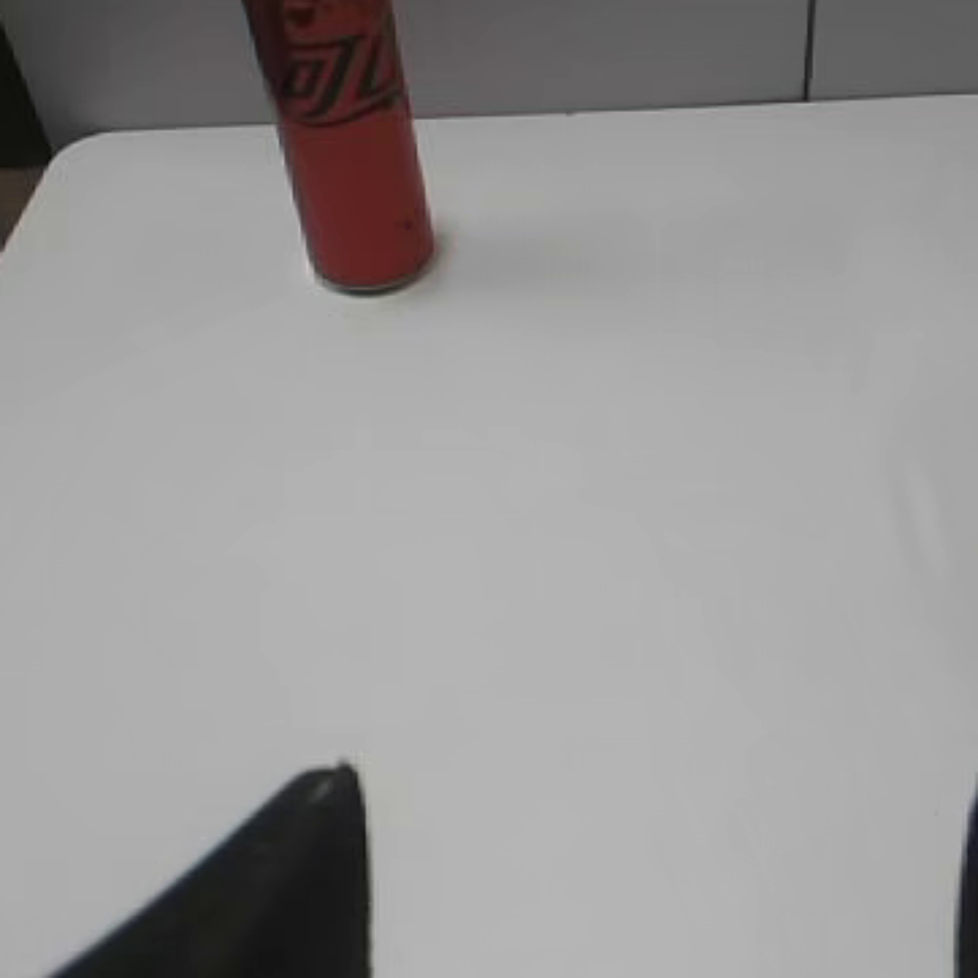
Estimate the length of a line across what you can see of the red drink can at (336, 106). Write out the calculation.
Actual span ≈ 5.2 cm
Endpoints: (276, 121), (405, 89)
Apparent span = √((405 - 276)² + (121 - 89)²) = 133 px
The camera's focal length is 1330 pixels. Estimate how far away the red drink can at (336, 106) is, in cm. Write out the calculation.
Distance from the camera = focal length × actual span / apparent span = 1330 × 5.2 / 133 = 52.0 cm
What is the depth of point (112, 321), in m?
0.56
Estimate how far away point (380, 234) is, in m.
0.56
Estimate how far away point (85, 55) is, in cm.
64.8
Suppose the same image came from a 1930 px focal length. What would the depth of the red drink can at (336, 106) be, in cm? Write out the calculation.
Distance from the camera = focal length × actual span / apparent span = 1930 × 5.2 / 133 = 75.5 cm
